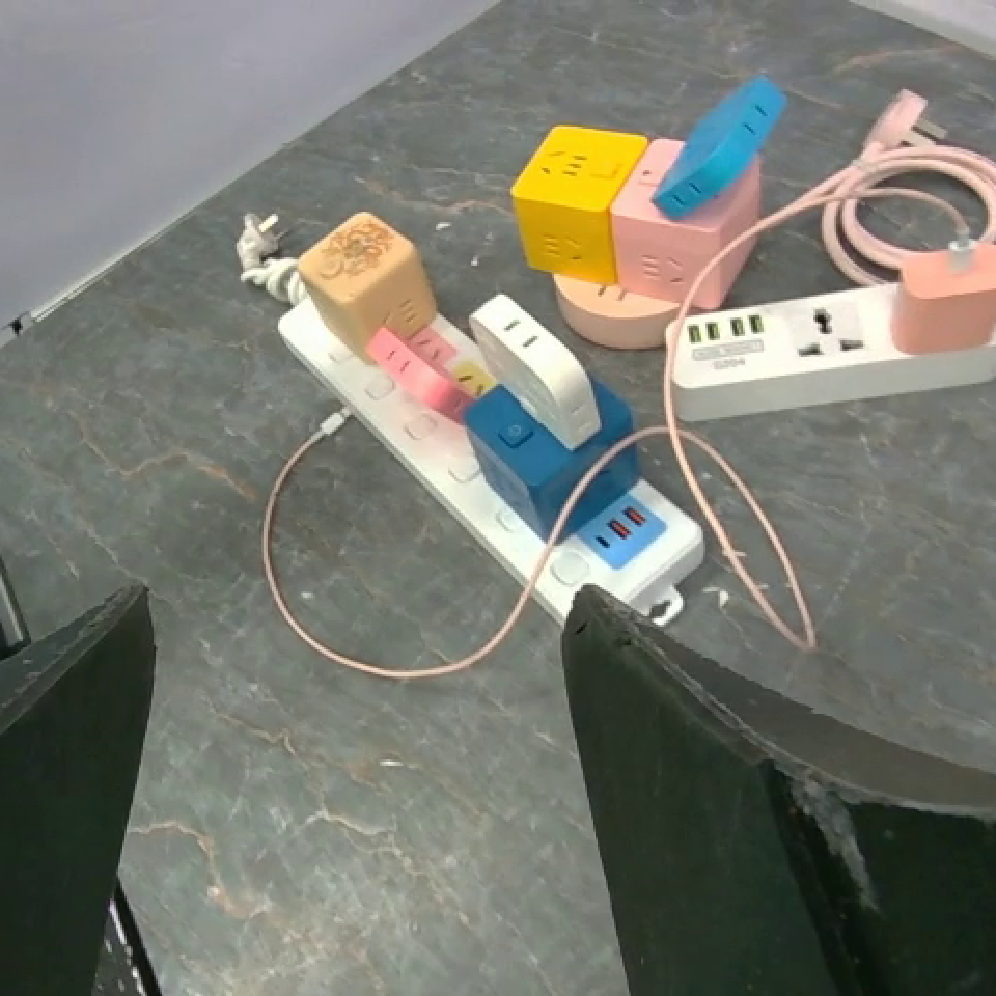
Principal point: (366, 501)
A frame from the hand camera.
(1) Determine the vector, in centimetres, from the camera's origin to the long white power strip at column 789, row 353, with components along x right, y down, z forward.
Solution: (21.6, -7.5, 45.7)
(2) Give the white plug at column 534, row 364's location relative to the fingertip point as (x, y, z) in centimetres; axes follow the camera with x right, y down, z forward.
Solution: (6.9, -7.2, 21.0)
